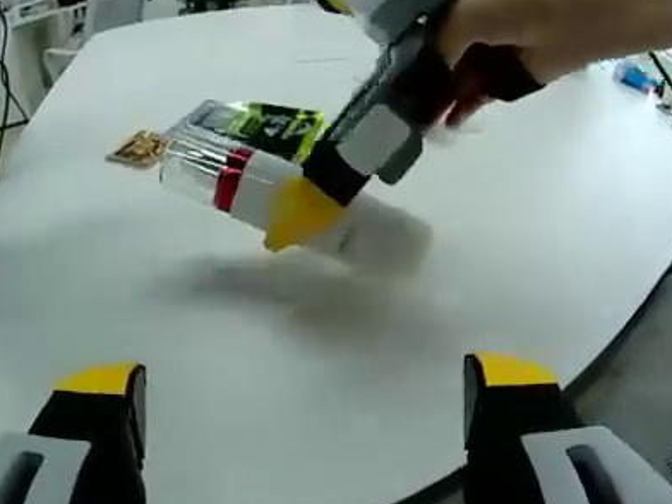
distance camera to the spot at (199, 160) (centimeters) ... 20
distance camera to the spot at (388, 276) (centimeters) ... 25
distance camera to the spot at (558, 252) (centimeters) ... 28
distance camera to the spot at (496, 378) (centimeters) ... 10
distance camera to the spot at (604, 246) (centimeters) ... 29
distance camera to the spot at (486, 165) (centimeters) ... 36
